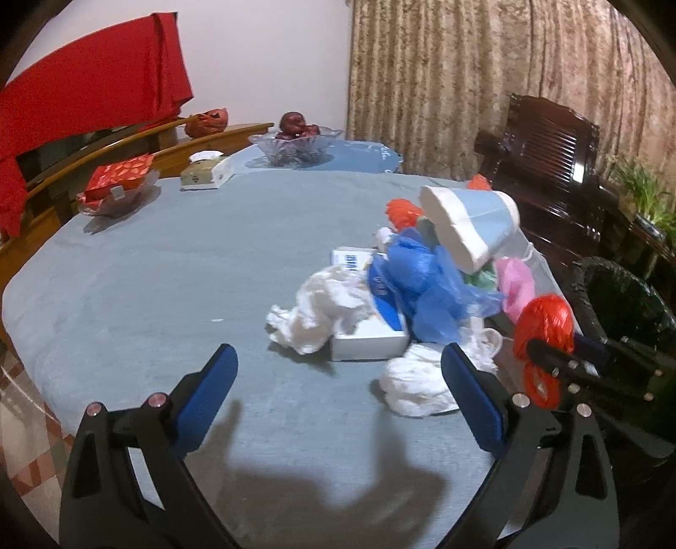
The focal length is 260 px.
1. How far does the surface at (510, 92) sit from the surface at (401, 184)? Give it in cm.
Approximately 178.8cm.
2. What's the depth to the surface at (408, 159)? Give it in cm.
Estimated at 212.9cm.
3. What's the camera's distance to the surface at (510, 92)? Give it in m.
1.218m.
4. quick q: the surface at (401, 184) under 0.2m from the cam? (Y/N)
N
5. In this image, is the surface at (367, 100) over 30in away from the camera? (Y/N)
Y
